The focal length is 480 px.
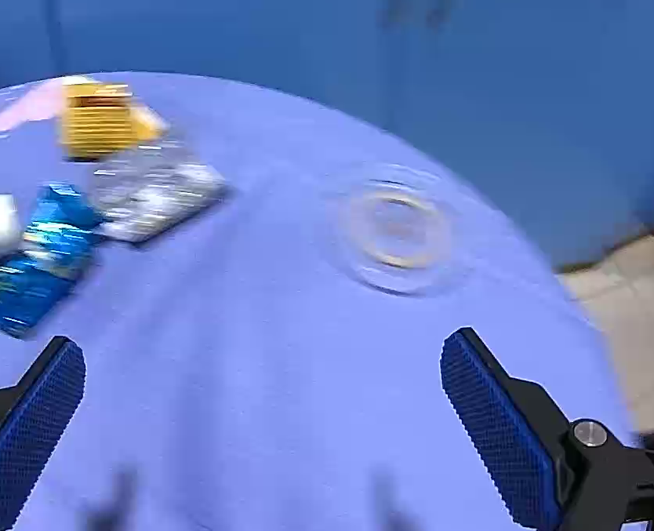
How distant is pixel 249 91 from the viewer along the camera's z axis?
35.0 cm

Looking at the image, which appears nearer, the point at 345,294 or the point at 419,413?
the point at 419,413

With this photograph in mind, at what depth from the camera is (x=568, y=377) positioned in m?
0.23

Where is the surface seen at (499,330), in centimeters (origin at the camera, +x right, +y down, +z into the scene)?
(9.2, 3.6, 24.3)

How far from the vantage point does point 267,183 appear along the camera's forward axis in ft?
0.94

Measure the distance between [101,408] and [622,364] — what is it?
44.40 inches

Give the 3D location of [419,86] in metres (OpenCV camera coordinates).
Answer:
(0.118, -0.214, 0.554)

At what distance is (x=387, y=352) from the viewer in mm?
225

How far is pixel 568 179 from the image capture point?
829 millimetres

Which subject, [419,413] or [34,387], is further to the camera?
[419,413]

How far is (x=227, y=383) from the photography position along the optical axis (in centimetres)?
20.2

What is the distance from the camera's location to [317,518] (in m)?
0.17

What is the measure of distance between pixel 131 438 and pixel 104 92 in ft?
0.67

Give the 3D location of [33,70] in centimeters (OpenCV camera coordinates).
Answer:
(-28.4, -18.6, 37.7)

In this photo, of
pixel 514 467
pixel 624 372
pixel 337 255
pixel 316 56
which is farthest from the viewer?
pixel 624 372

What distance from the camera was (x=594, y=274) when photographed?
3.718ft

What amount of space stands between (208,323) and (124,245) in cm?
6.6

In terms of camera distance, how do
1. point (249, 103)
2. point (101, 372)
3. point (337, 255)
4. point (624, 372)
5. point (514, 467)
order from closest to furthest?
point (514, 467) → point (101, 372) → point (337, 255) → point (249, 103) → point (624, 372)

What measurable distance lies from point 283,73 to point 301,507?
43.0 centimetres

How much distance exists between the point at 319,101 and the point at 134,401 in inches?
16.65

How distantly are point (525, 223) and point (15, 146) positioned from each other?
86.9 cm

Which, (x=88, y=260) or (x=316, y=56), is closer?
(x=88, y=260)

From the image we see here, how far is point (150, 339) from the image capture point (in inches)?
8.16
